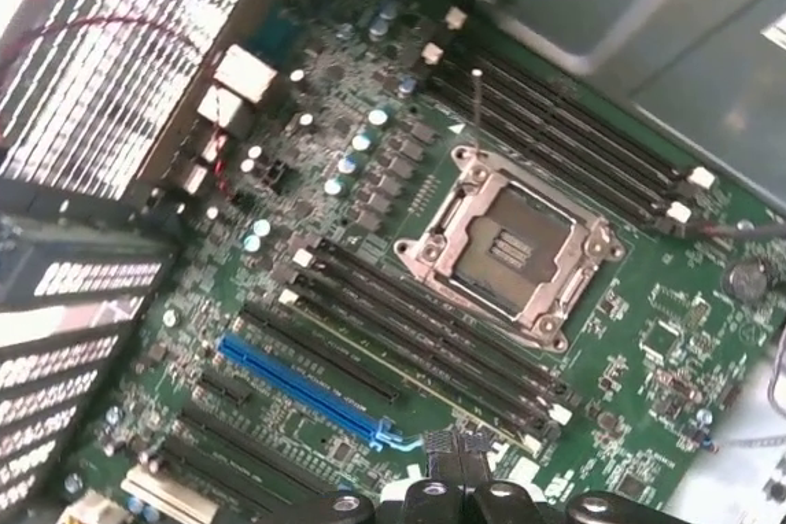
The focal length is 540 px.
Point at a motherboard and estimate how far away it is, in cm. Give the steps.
Position in the image: (441, 240)
Edge pixels: (189, 208), (674, 488)
Size in pixels = sqrt((674 - 189)^2 + (488 - 208)^2) = 560 px
Physical size ≈ 29.4 cm
Depth = focal length * physical size / size in pixels = 540 * 29.4 / 560 = 28.4 cm
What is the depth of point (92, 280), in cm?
21.1
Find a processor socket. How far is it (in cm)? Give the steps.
Position in the image: (510, 248)
Edge pixels: (441, 207), (581, 293)
Size in pixels = sqrt((581 - 441)^2 + (293 - 207)^2) = 164 px
Physical size ≈ 8.4 cm
Depth = focal length * physical size / size in pixels = 540 * 8.4 / 164 = 27.7 cm
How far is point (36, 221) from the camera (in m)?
0.183
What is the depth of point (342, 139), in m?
0.276
